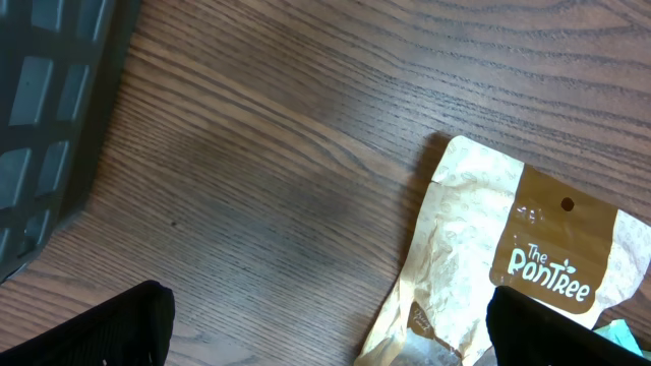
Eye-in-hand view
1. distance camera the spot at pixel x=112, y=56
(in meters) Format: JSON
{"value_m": 0.183}
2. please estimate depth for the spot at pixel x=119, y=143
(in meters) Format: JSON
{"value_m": 0.203}
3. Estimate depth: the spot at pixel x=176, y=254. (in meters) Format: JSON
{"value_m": 0.218}
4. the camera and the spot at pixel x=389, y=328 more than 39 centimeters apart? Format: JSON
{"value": false}
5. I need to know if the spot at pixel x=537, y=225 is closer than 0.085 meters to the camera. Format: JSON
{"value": false}
